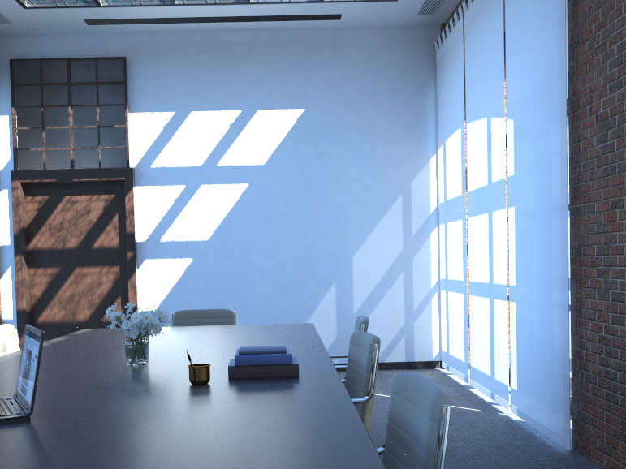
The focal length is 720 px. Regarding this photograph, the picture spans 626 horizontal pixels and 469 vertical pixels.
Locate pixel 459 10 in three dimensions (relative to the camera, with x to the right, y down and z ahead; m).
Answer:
(1.44, -2.21, 7.36)

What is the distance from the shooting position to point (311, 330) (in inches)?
198

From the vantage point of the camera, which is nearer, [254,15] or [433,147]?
[254,15]

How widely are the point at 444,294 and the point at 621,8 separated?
4498 mm

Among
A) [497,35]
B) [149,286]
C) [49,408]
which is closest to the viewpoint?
[49,408]

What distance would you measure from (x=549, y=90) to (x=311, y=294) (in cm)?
415

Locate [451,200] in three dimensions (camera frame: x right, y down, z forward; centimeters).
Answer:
(148, -36, 779)

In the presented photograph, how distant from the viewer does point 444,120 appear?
8.11 meters

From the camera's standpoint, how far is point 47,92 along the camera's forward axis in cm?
834

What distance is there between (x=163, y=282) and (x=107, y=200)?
1.17 meters

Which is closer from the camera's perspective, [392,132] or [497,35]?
[497,35]

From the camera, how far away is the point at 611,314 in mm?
4199

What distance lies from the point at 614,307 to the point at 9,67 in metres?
7.12

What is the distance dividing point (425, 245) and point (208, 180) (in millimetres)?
2648

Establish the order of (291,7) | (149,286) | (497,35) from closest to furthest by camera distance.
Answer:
(497,35) < (291,7) < (149,286)

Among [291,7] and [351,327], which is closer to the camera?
[291,7]

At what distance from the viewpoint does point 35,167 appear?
327 inches

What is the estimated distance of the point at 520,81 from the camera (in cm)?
558

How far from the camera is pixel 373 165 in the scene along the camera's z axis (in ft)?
27.9

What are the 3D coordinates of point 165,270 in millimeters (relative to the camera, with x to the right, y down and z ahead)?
(-1729, 423, 8360)

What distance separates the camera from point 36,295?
27.4 feet

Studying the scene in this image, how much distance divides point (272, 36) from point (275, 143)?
122cm

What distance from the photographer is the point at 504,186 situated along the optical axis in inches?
235
